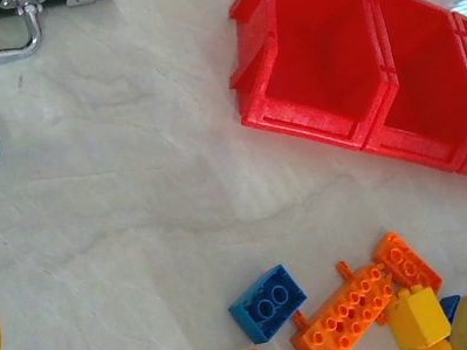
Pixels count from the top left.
**Question:** Look at the blue brick at <275, 296>: is the yellow cube at <416, 316> to its left or its right in the photo?
**Answer:** Right.

**Question:** Is the width of the yellow cube at <416, 316> shorter than 2.1 centimetres?
**Answer:** No.

